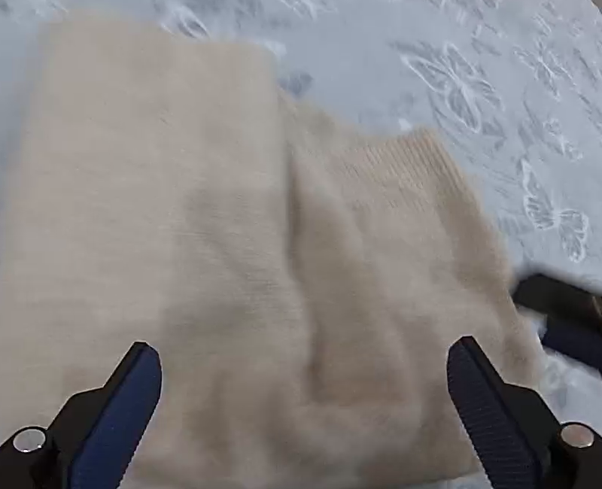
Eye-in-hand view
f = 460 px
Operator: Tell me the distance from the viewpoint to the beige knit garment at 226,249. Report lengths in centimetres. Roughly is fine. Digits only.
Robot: 22
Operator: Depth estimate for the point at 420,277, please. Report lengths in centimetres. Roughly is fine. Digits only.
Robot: 29
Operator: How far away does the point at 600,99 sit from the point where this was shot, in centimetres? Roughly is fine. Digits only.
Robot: 66
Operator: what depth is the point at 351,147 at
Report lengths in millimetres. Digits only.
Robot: 339
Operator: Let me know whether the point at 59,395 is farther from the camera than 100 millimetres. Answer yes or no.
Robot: yes
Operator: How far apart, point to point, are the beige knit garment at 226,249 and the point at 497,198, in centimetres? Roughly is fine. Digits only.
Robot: 29
